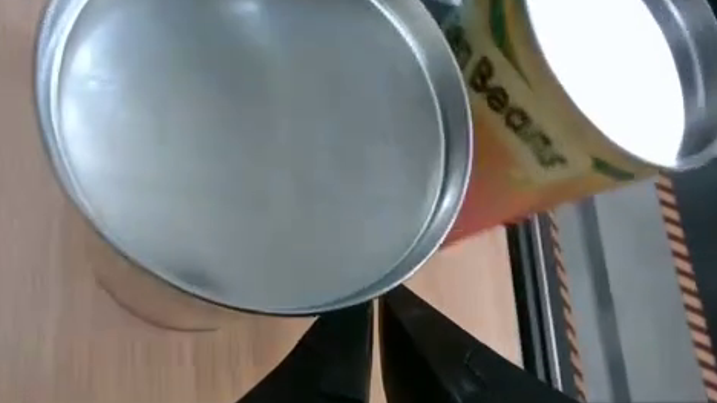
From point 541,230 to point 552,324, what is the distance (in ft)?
0.238

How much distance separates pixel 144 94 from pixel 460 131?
0.222 feet

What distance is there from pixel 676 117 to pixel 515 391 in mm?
93

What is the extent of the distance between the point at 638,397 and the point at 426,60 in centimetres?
176.3

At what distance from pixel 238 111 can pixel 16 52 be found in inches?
4.00

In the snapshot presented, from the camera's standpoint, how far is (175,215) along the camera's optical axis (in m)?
0.089

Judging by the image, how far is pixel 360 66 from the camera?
11.5cm

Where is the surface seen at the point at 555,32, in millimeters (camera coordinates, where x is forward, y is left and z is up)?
(108, -41, 35)

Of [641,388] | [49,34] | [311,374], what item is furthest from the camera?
[641,388]

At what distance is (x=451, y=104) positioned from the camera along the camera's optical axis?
11.8 cm

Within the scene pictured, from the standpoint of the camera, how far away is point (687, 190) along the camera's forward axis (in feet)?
6.271

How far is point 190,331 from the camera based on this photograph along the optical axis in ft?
0.497

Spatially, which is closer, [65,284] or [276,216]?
[276,216]

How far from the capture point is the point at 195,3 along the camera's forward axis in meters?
0.102

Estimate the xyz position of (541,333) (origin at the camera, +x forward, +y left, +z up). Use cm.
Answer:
(36.9, -13.5, -9.7)

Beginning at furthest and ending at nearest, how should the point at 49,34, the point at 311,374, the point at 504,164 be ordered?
the point at 504,164 > the point at 49,34 > the point at 311,374

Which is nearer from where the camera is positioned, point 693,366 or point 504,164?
point 504,164

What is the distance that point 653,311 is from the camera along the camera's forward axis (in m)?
1.666

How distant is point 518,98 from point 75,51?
8.9 centimetres

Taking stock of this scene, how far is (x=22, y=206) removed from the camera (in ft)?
0.462

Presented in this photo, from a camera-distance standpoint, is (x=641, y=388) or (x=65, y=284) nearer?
(x=65, y=284)

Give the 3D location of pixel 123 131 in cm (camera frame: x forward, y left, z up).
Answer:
(9.0, 4.3, 1.3)

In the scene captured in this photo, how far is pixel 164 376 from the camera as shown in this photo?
0.145m
